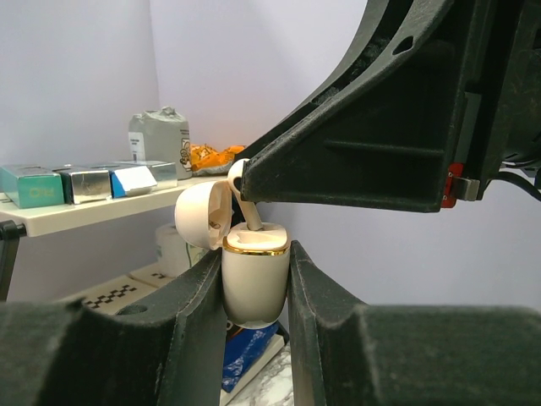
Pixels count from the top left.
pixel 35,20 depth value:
22.4 in.
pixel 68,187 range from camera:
16.5 in.
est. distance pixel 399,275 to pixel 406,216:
5.3 in.
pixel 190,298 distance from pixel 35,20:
28.1 in.
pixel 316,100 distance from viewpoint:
5.9 in.
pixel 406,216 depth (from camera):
27.3 in.
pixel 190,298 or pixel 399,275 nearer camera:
Pixel 190,298.
